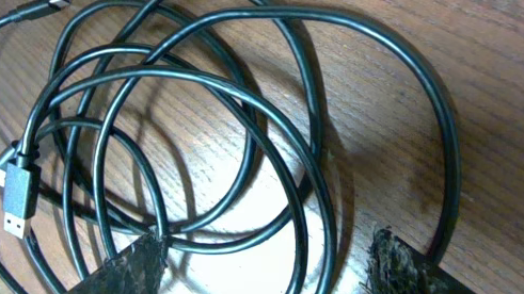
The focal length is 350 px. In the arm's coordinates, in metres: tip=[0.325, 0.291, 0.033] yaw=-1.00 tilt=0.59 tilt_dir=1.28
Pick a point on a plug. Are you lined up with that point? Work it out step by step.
Plug: at (22, 177)
Going straight down, the gripper lands at: (291, 239)
Error right in the image: about -0.112 m
Error up in the image: about 0.018 m
Image right, in the arm's axes = (cos(yaw), sin(yaw)) = (cos(-1.00), sin(-1.00)) = (0.540, -0.841)
Image up, in the arm's axes = (-sin(yaw), cos(yaw)) = (0.841, 0.540)
Move = error right * image right + error up * image up = -0.112 * (0.540, -0.841) + 0.018 * (0.841, 0.540) = (-0.045, 0.104) m
Target = tip + move = (0.325, 0.291) + (-0.045, 0.104) = (0.280, 0.395) m
Length of the move = sqrt((-0.045)^2 + 0.104^2) = 0.113 m
Lined up (within 0.02 m)? 0.113 >= 0.02, so no
